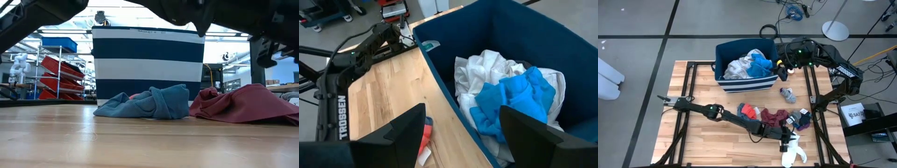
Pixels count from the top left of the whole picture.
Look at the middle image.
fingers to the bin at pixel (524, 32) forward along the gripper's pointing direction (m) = 0.334
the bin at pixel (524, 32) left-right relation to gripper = right
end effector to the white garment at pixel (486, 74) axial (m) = 0.297
